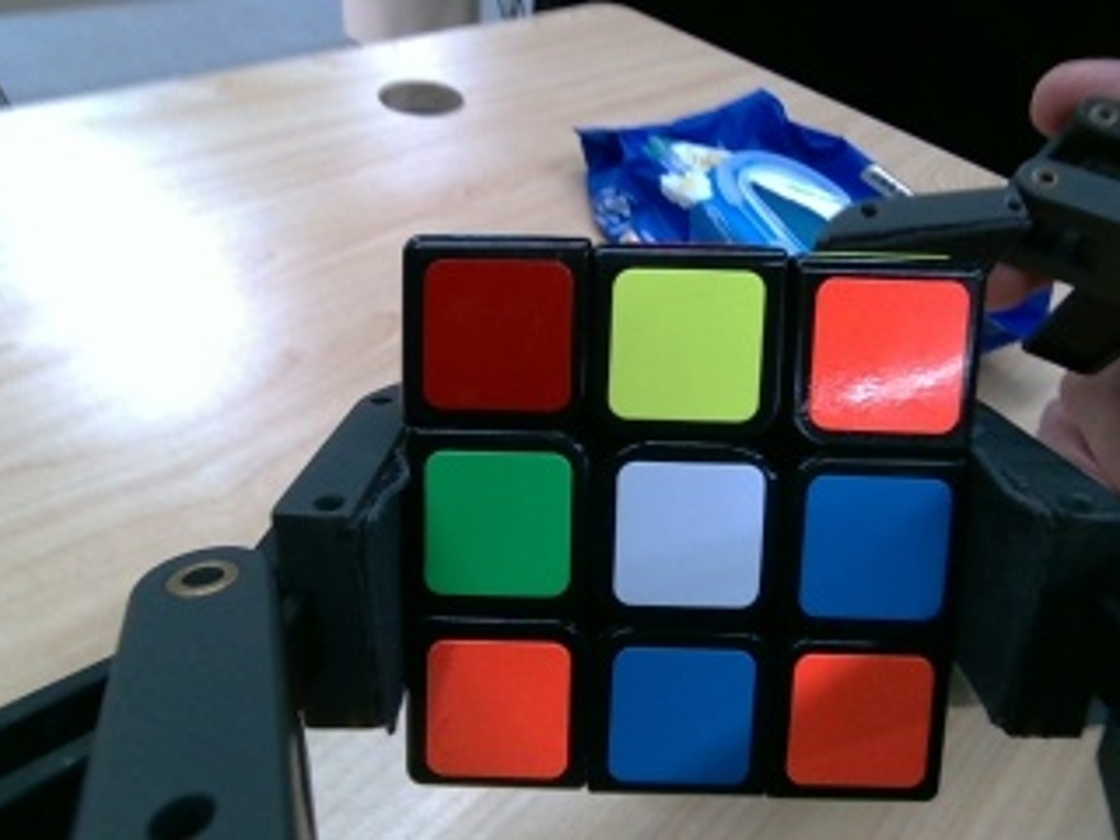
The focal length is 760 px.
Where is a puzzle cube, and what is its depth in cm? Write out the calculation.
Location: (687, 516)
Endpoints: (671, 789), (694, 246)
Apparent size = √((694 - 671)² + (789 - 246)²) = 543 px
Actual size ≈ 6.0 cm
Depth = focal length · actual size / apparent size = 760 · 6.0 / 543 = 8.4 cm
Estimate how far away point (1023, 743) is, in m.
0.204
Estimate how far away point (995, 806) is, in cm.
19.1
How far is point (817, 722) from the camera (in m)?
0.085
